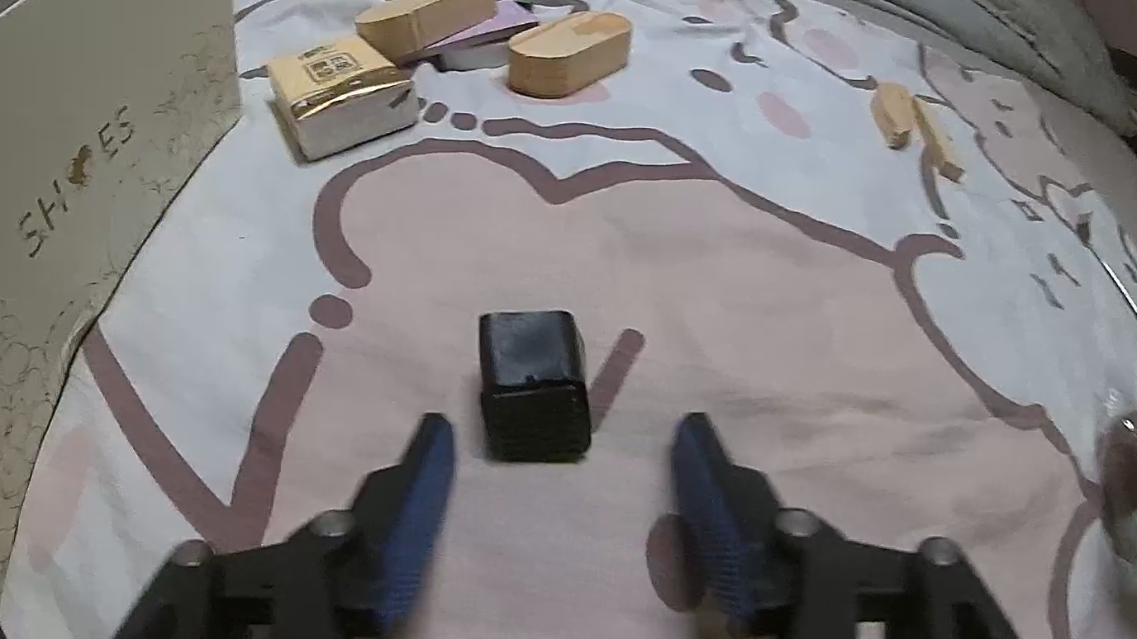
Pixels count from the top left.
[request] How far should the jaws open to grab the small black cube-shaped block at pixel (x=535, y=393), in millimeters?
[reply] 23 mm
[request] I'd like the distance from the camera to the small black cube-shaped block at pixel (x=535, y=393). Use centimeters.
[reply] 10.9 cm
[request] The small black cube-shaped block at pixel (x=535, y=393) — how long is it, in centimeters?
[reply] 3.6 cm
